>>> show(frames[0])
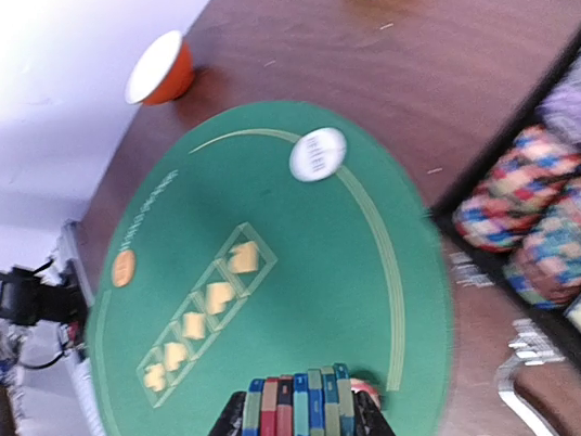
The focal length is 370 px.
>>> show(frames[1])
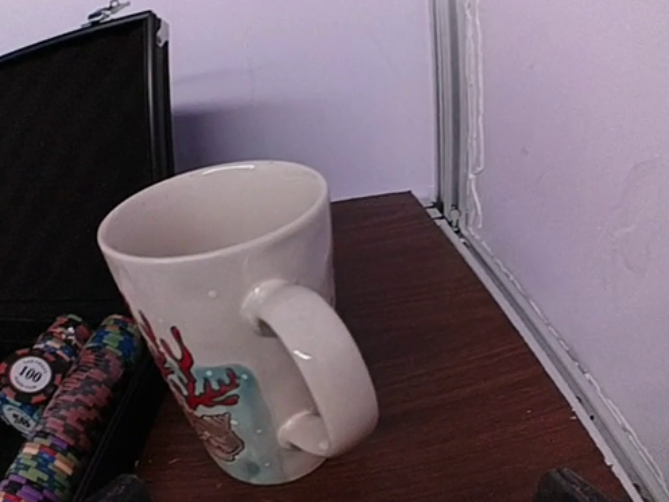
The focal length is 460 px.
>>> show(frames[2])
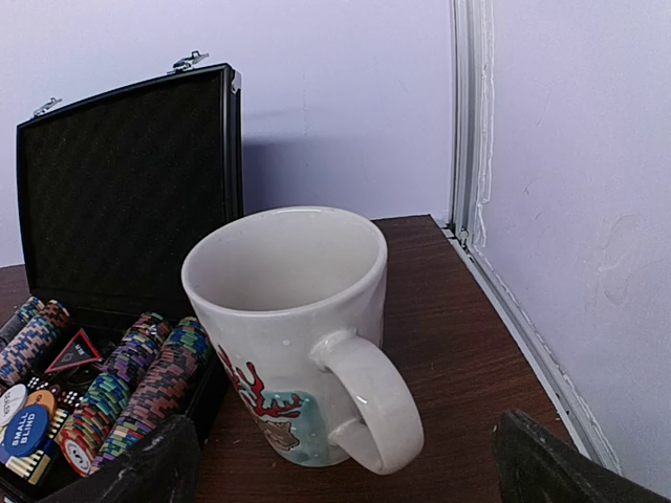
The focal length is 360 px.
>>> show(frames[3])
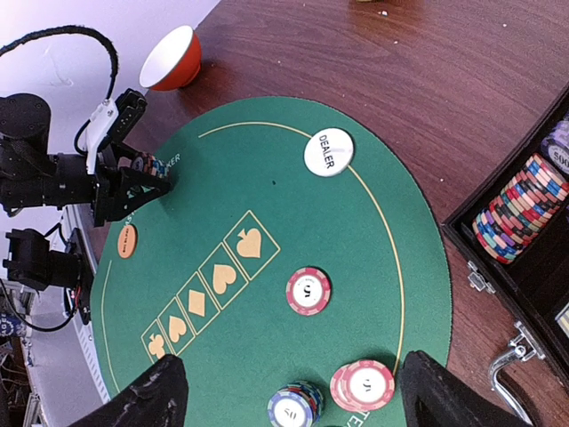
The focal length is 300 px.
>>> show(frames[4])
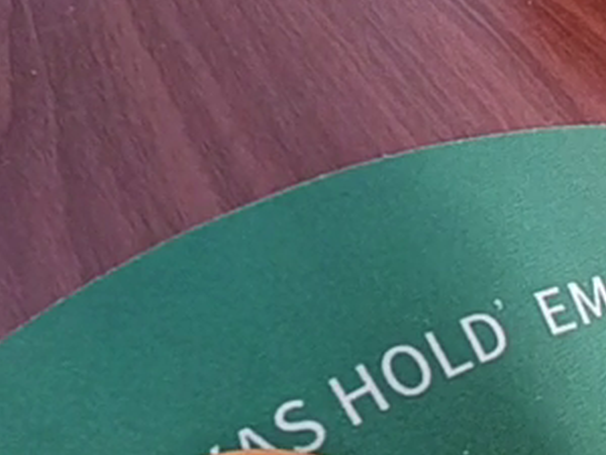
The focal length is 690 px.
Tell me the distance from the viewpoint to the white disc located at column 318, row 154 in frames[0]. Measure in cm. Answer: 31.0 centimeters
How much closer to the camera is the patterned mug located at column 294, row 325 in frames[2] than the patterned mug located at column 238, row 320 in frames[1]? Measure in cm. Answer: 2.7 centimeters
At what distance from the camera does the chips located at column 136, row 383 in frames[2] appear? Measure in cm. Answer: 21.5 centimeters
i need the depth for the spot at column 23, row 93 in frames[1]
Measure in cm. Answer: 28.1 centimeters
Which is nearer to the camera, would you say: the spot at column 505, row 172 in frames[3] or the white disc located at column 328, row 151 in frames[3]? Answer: the spot at column 505, row 172 in frames[3]
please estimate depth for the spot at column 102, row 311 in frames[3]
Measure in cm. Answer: 38.8 centimeters
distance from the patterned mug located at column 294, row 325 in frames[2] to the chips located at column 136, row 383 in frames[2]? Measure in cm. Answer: 17.5 centimeters
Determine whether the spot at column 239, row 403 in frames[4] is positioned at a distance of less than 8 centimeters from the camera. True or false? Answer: false
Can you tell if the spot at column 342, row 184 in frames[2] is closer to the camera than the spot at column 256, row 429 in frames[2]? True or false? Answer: false
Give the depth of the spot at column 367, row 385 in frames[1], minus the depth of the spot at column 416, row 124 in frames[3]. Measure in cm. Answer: -11.4 centimeters
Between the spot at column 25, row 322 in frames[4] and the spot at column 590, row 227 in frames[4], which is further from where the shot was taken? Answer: the spot at column 590, row 227 in frames[4]
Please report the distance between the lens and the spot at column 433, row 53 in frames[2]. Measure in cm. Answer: 39.8 centimeters
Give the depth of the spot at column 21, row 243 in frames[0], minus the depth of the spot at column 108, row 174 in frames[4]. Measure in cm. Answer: 48.2 centimeters
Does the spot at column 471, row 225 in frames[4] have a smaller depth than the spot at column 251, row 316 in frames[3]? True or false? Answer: true
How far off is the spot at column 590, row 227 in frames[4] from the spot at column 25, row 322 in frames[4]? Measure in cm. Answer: 12.8 centimeters
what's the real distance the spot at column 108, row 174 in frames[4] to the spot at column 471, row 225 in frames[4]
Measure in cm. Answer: 8.3 centimeters
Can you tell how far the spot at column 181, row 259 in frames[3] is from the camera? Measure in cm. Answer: 32.8 centimeters
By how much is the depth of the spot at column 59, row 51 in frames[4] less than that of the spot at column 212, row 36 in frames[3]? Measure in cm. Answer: 26.8 centimeters
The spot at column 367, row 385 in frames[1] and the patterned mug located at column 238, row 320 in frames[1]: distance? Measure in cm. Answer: 4.9 centimeters
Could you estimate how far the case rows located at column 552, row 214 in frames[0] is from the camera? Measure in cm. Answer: 16.4 centimeters
